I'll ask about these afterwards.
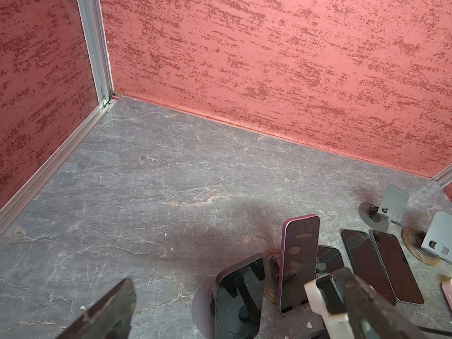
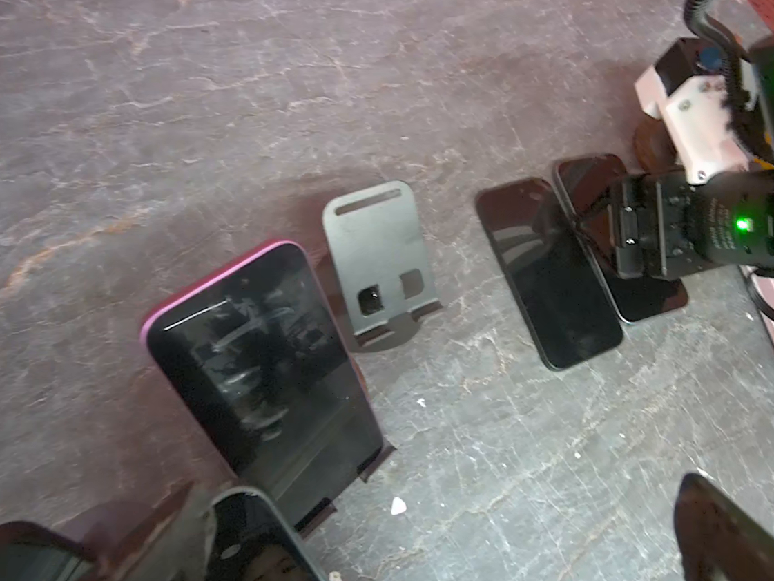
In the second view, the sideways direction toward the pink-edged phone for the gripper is left.
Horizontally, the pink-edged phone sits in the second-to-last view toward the right.
